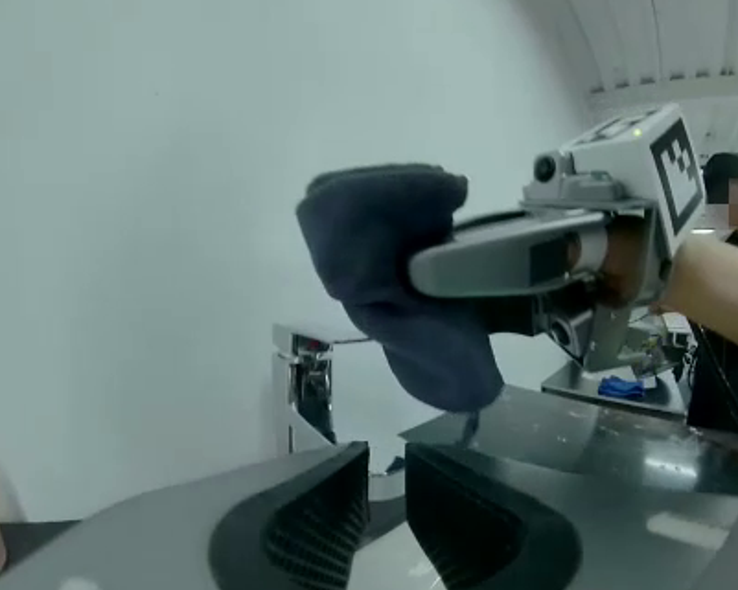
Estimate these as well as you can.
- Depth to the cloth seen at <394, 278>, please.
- about 125 mm
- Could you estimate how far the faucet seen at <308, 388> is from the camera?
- about 208 mm
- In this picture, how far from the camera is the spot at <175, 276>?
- about 212 mm
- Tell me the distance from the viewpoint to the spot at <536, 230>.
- about 114 mm
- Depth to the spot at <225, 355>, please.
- about 239 mm
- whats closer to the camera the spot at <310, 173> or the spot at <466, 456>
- the spot at <466, 456>
